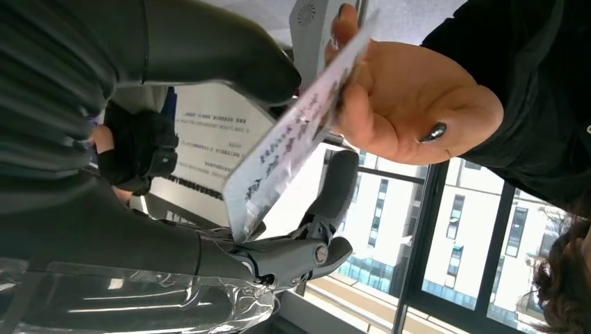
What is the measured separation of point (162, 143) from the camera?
2135 mm

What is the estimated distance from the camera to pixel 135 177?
205.6 cm

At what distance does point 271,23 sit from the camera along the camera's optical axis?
2.742 meters

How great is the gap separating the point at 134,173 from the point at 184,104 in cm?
296.0

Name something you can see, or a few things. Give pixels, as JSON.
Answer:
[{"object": "ID card", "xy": [295, 133]}]

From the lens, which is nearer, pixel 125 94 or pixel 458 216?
pixel 125 94

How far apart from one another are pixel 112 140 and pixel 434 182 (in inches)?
128.38

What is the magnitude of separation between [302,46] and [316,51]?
8.6 cm

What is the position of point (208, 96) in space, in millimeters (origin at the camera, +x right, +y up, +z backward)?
(-1261, 1097, -4398)

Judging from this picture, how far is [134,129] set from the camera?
6.779 ft

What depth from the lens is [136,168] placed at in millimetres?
2046

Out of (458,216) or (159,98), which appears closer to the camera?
(159,98)

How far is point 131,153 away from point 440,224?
10.724 ft

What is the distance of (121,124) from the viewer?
2.075m

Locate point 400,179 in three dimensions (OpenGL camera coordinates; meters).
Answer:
(1.395, -0.109, -3.957)

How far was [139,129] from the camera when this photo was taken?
2.073m

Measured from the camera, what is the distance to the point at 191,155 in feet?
14.548
